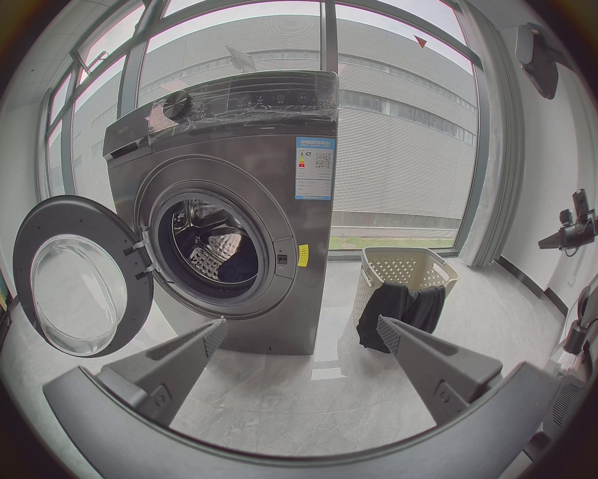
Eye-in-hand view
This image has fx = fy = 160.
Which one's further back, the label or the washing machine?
Between the label and the washing machine, the one lying at greater depth is the washing machine.

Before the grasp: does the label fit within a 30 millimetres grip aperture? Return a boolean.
False

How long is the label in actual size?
At its longest, the label measures roughly 109 millimetres.

